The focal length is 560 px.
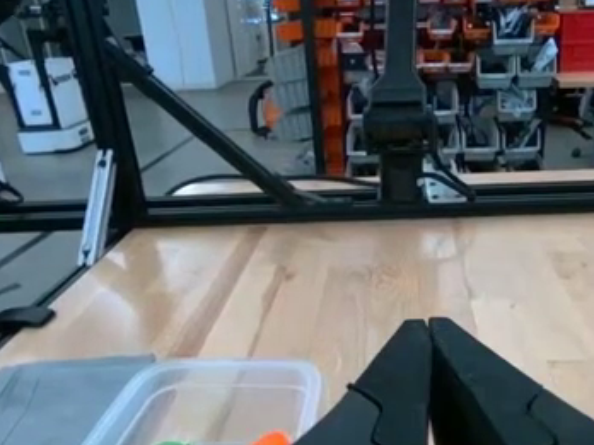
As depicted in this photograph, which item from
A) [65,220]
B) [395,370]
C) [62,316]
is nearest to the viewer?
[395,370]

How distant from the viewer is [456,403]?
0.076 m

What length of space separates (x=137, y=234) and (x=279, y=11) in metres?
1.949

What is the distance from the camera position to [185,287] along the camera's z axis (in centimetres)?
58.8

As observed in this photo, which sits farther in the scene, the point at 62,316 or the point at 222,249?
the point at 222,249

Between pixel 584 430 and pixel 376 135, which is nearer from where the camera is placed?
pixel 584 430

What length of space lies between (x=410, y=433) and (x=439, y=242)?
57.9cm

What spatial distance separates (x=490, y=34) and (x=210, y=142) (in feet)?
5.252

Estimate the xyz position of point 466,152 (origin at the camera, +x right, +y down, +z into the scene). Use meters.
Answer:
(0.685, -0.281, 2.173)

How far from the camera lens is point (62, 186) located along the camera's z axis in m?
3.376

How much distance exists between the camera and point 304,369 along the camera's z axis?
13.84 inches

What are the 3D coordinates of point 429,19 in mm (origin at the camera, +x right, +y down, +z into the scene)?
(493, -750, 2030)

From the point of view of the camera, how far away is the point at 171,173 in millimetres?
3311

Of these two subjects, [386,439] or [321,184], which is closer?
[386,439]

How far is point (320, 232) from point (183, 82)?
4970 millimetres

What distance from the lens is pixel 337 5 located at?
2279mm

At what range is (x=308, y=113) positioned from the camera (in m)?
2.654

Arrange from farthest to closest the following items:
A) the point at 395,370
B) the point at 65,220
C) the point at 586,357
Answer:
the point at 65,220
the point at 586,357
the point at 395,370

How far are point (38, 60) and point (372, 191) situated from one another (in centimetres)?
365.7

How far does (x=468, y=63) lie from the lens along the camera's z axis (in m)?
2.030

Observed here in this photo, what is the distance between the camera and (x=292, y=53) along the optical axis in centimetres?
253.7

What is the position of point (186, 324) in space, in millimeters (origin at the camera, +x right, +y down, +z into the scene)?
(-98, 94, 518)

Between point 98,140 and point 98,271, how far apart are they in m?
0.176
